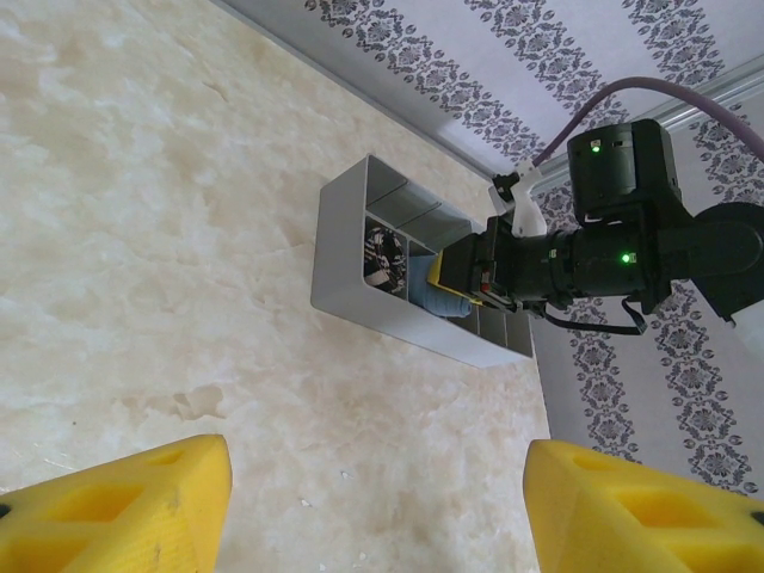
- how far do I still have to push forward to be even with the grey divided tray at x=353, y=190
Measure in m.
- 0.409 meters
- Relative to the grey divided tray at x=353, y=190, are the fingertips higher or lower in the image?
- lower
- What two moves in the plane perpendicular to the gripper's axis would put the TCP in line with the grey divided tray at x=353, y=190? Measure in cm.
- 2.5 centimeters to the left and 4.8 centimeters down
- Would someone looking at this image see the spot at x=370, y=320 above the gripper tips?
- yes
